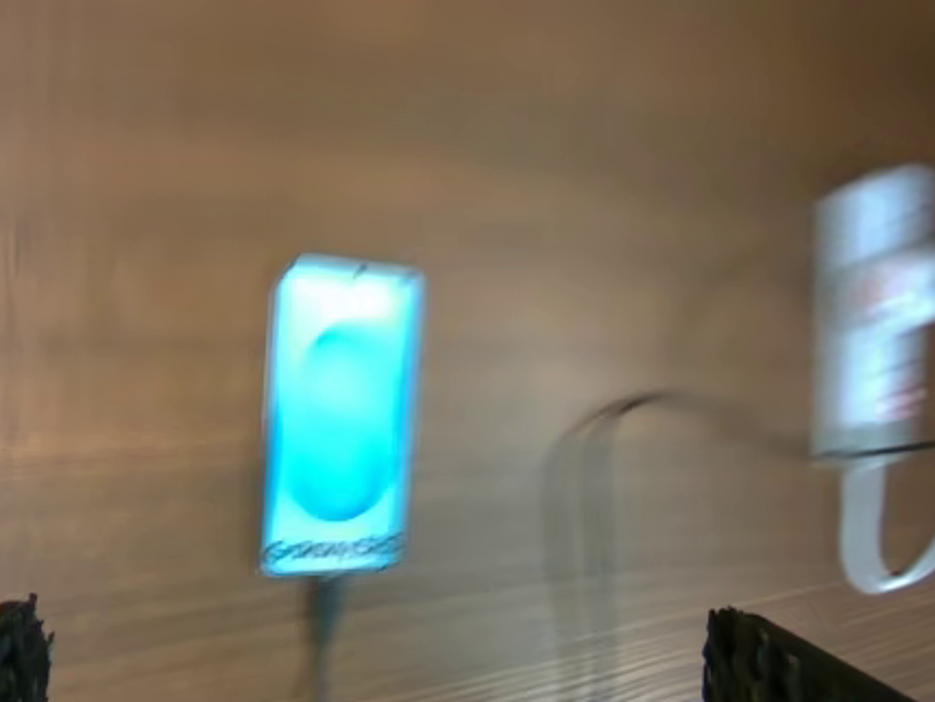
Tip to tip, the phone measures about 15.1 cm.
